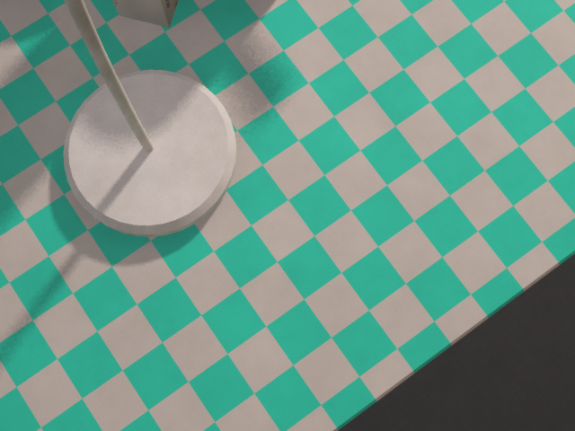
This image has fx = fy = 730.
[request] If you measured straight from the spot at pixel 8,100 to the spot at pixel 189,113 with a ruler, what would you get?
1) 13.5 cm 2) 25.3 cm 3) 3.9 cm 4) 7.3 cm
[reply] 1
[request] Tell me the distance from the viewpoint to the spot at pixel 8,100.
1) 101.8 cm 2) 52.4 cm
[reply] 2
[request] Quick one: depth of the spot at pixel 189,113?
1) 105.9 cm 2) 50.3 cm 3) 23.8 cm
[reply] 2
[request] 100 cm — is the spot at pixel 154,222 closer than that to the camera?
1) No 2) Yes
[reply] 2
